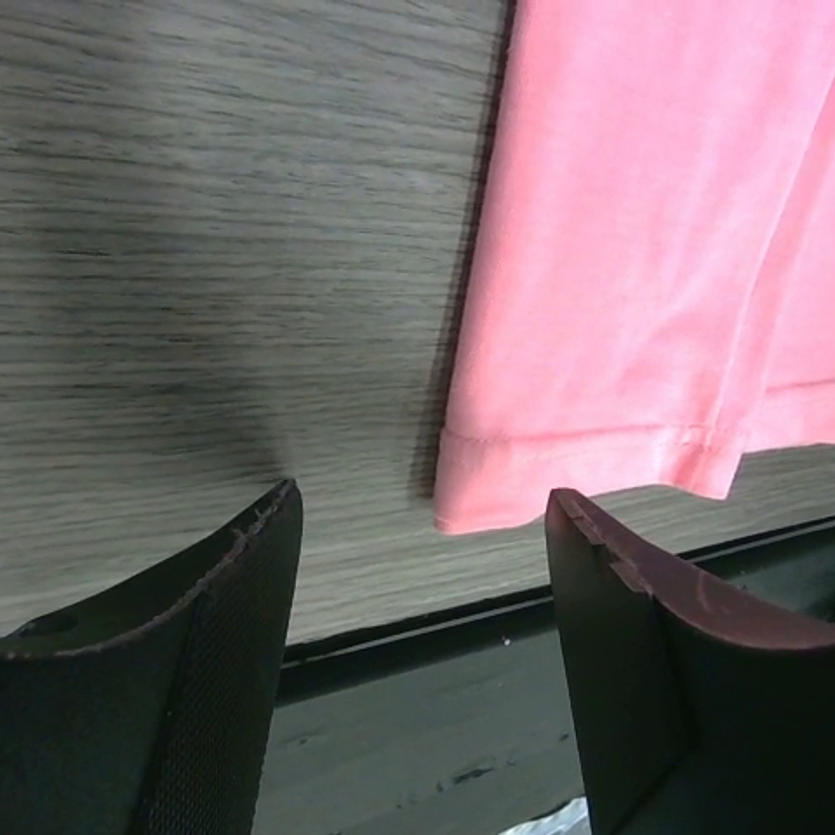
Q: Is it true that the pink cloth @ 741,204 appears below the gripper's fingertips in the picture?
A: No
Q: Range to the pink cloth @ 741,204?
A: 186mm
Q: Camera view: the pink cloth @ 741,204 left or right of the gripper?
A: Right
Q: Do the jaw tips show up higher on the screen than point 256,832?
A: Yes
